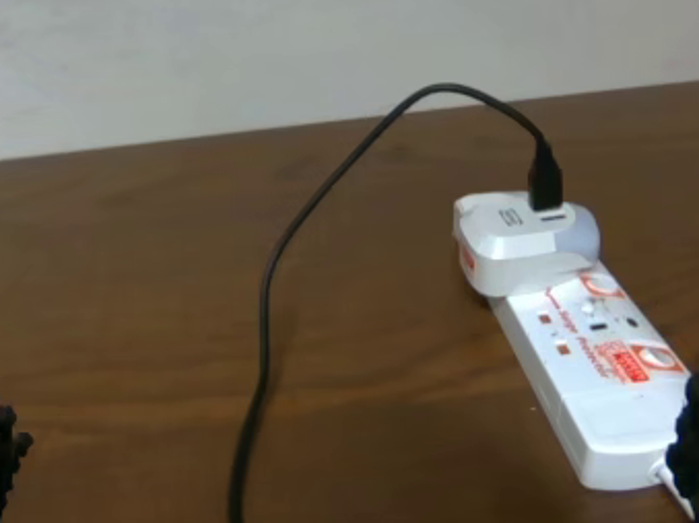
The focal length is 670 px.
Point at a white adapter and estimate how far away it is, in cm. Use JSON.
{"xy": [605, 371], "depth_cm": 29.1}
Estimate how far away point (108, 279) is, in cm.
42.7
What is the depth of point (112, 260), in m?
0.446
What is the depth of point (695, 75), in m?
0.620
